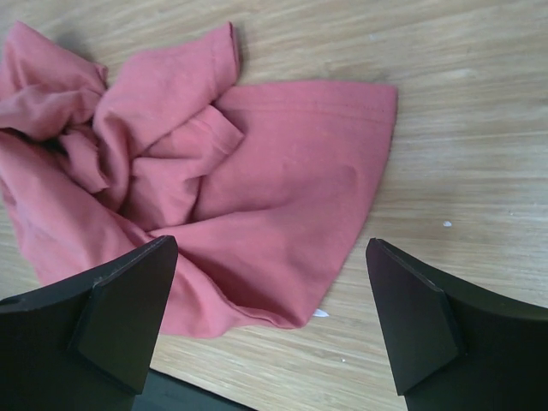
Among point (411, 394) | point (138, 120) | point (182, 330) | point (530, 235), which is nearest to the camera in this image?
point (411, 394)

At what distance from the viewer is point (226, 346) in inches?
10.83

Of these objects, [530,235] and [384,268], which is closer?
[384,268]

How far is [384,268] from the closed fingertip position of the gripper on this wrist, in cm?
5.0

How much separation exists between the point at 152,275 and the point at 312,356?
15.6 centimetres

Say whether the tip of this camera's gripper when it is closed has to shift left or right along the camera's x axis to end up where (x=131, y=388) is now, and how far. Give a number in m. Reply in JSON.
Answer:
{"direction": "left", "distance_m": 0.043}

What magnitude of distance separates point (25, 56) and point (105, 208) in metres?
0.15

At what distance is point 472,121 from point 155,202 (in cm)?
23.4

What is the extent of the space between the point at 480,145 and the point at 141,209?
25.6 cm

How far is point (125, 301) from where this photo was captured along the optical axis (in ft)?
0.33

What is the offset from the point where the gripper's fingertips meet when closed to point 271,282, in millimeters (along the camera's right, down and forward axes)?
(0, 37, 87)

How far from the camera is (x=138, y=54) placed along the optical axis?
0.786 feet

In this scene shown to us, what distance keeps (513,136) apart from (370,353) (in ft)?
0.49

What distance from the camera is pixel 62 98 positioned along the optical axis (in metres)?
0.27

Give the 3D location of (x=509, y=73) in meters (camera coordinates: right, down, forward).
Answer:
(0.114, -0.064, 0.161)

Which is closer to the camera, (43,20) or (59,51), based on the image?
(59,51)

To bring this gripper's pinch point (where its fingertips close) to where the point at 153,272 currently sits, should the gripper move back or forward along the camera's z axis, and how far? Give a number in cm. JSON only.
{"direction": "back", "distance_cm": 2.6}

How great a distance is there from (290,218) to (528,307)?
0.16m

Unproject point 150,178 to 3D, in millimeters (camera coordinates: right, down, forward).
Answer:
(-100, -21, 268)

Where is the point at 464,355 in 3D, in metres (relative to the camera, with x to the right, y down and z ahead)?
(0.042, 0.033, 0.073)

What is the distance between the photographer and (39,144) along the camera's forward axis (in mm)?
272

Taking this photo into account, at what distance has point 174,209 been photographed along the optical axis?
0.25m

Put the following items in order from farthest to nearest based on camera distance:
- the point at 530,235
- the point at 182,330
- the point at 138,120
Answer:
the point at 182,330 → the point at 138,120 → the point at 530,235

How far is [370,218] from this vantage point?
0.669 feet

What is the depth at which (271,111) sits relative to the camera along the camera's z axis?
0.749ft

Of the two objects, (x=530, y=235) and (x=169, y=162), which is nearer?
(x=530, y=235)

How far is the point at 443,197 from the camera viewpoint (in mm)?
182
